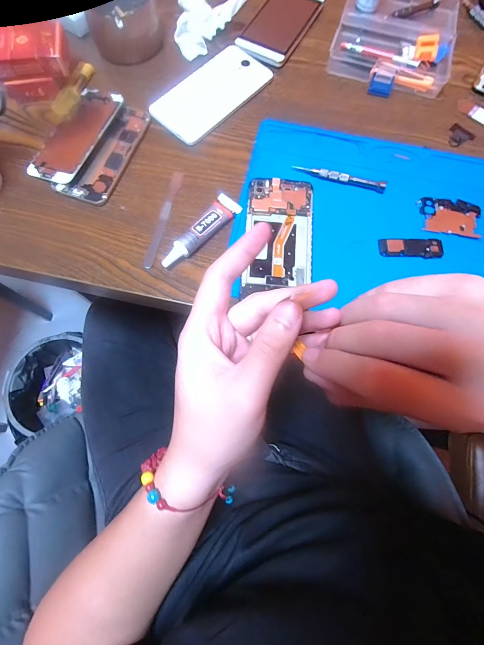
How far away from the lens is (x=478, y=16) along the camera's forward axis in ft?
1.399

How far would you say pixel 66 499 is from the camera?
48.4cm

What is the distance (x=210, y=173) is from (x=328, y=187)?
0.442ft

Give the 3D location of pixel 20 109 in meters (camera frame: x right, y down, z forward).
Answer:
(-0.275, -0.264, 0.363)

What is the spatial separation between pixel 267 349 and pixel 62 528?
51.7cm

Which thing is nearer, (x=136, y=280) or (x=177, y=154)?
(x=136, y=280)

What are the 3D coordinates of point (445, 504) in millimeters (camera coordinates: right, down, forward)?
(277, 248, 422)

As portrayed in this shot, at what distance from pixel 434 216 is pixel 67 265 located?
39.8cm

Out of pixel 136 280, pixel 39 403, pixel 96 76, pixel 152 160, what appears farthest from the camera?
pixel 39 403

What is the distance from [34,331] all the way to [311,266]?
1091 millimetres

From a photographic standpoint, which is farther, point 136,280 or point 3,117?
point 3,117

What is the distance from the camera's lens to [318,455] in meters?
0.400

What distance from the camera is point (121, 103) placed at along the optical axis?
0.355 m

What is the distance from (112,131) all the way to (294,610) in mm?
477

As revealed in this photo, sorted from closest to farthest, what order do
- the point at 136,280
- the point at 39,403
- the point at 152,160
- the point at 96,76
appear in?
the point at 136,280 < the point at 152,160 < the point at 96,76 < the point at 39,403

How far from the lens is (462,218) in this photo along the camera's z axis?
338mm

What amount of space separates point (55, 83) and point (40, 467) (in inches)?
21.33

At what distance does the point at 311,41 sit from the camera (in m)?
0.410

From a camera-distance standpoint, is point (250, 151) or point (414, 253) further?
point (250, 151)

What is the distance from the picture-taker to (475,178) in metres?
0.353

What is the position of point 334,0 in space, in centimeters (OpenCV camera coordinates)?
(12.9, -45.3, 42.5)

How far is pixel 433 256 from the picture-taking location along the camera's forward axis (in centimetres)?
32.4

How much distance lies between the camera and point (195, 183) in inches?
13.43
